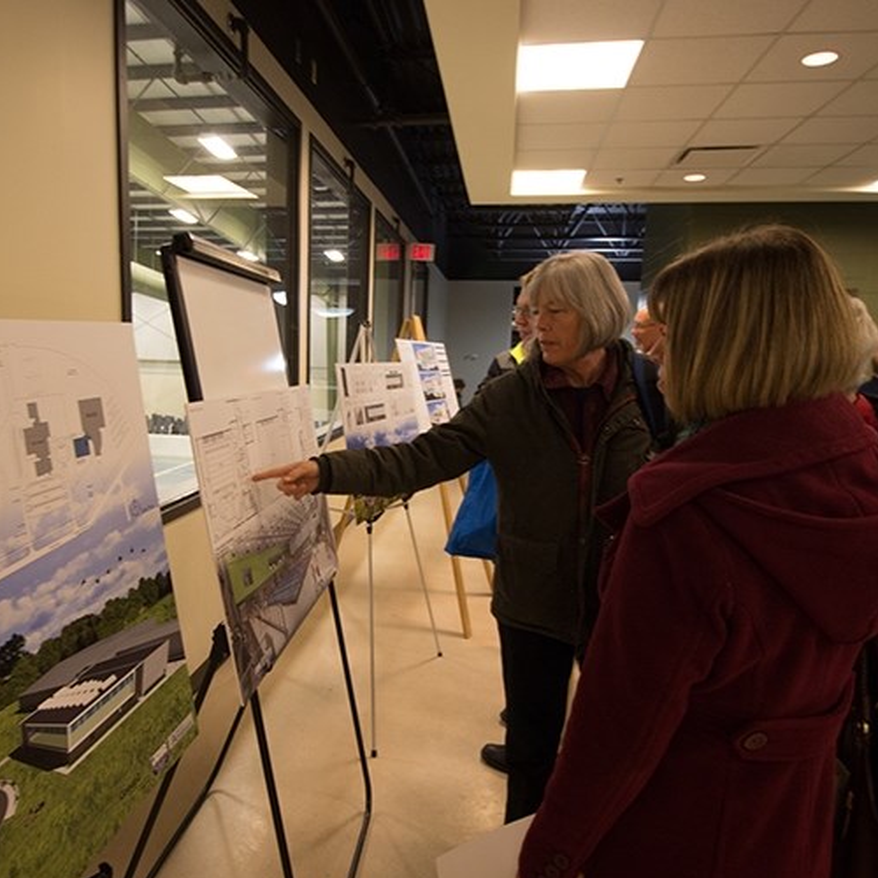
estimated depth of the blue bag seen at (474, 517):
3.1m.
dist the woman with gray hair seen at (538, 485) to the easel seen at (192, 357):
0.9m.
the woman with gray hair seen at (538, 485) depth:
2.1m.
the woman in maroon coat seen at (731, 611) depth from viewpoint:
1.2m.
distance camera to the easel seen at (192, 357):
1.8m.
